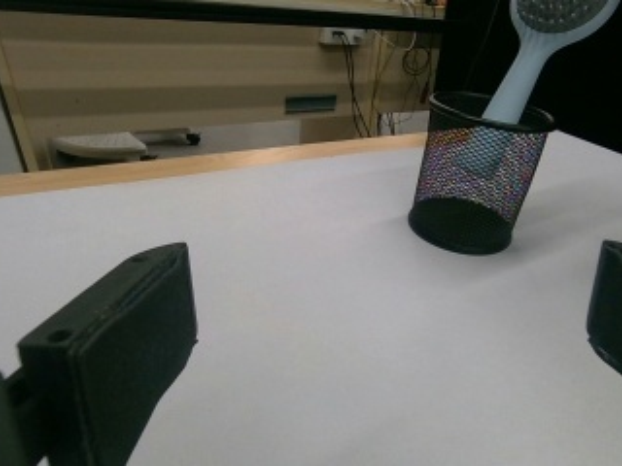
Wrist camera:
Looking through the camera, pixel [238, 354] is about 21.0 centimetres away.
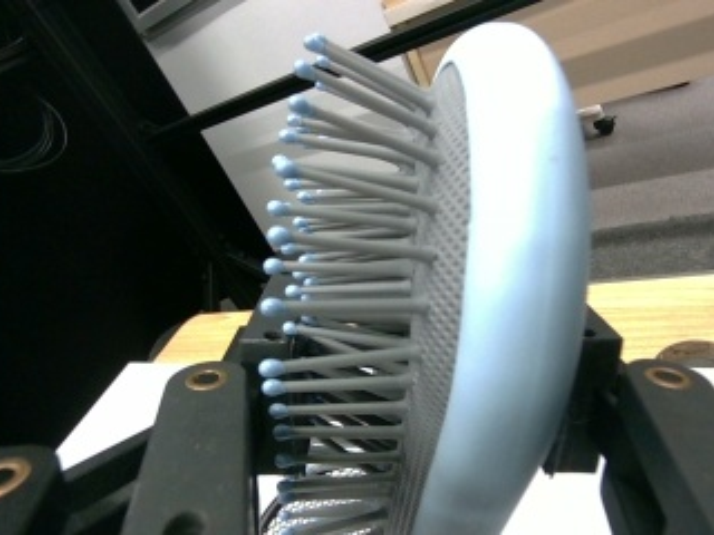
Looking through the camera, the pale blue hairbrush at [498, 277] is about 6.3 centimetres away.
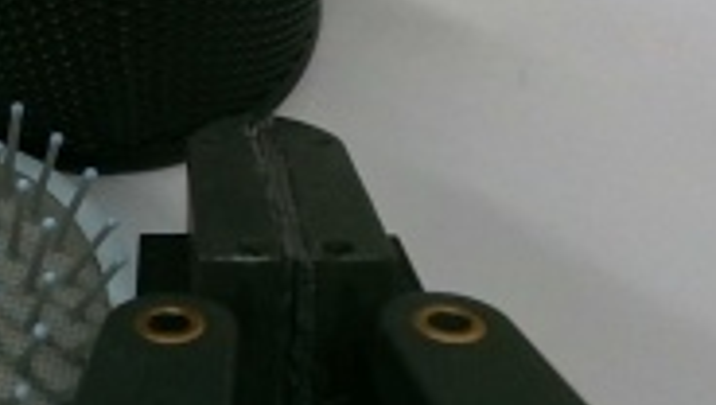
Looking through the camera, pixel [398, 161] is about 16.1 centimetres away.
